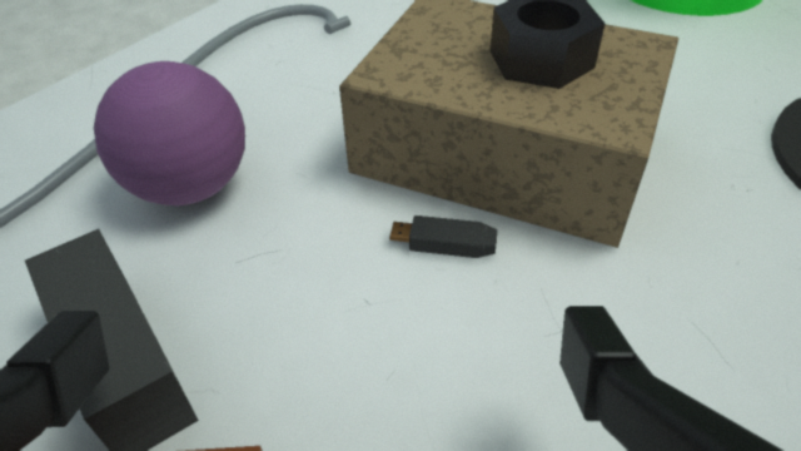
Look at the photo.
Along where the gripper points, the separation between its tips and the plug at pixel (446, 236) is 0.070 metres.
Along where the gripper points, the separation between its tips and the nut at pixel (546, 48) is 0.082 metres.
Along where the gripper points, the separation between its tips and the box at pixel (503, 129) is 0.072 metres.
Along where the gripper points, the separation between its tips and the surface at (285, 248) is 0.077 metres.
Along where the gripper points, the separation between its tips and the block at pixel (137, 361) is 0.012 metres.
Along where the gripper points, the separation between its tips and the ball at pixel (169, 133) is 0.072 metres.
